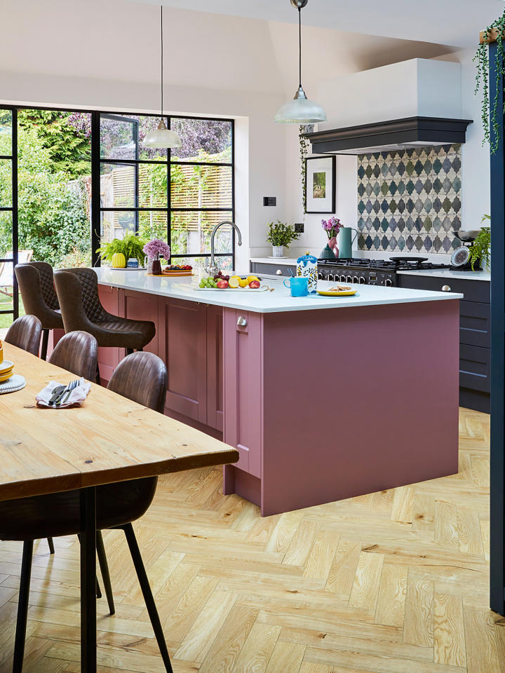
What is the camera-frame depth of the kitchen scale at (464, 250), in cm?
588.3
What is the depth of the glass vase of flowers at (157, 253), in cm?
550.0
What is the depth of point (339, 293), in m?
3.73
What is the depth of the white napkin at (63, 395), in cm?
213.1
